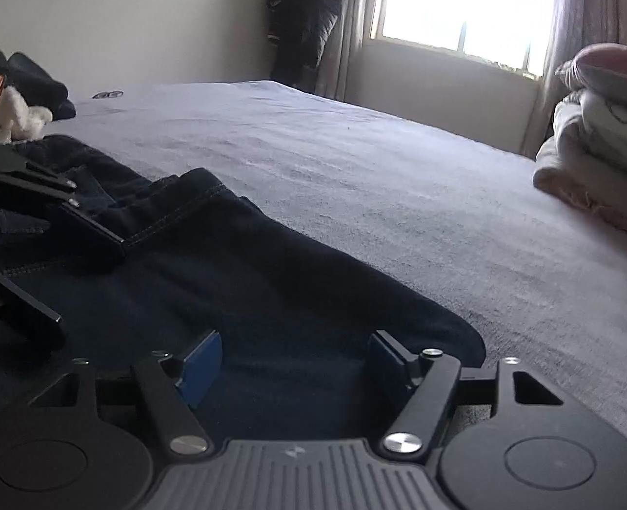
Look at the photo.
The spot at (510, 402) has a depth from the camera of 6.5 centimeters.
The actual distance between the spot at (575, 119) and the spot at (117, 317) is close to 89.2 centimeters.
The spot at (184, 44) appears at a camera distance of 181.0 centimeters.
